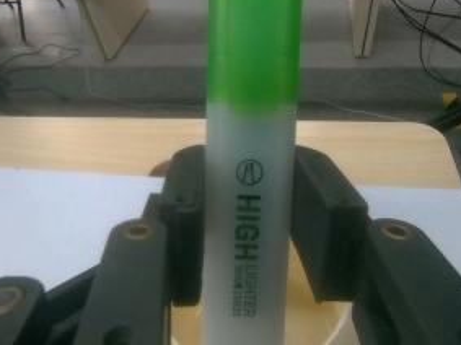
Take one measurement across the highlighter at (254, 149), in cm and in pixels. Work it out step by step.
Physical size ~ 2.2 cm
Endpoints: (205, 148), (293, 150)
Apparent size = sqrt((293 - 205)**2 + (150 - 148)**2) = 88 px
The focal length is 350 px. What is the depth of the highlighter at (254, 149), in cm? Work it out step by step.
Depth = focal length * physical size / apparent size = 350 * 2.2 / 88 = 8.8 cm
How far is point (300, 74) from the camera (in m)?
1.429
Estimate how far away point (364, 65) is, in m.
1.392
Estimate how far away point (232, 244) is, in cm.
9.0
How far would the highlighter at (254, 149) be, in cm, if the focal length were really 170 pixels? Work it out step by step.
Depth = focal length * physical size / apparent size = 170 * 2.2 / 88 = 4.3 cm
